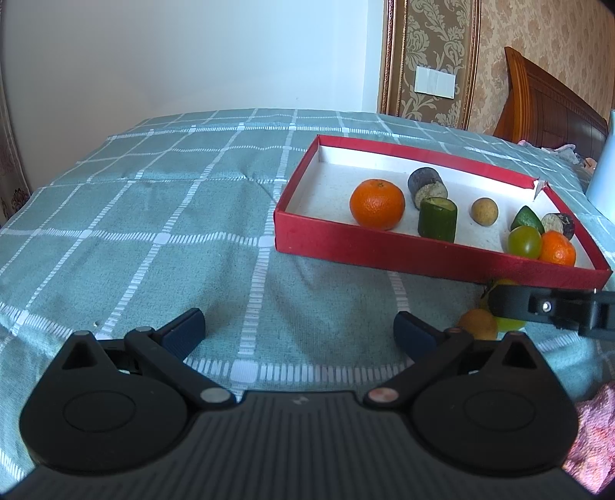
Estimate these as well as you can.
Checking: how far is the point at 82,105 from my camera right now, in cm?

60.8 cm

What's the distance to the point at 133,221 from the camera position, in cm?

23.4 cm

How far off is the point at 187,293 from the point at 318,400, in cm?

13.4 cm

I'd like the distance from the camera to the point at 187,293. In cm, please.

17.1 cm

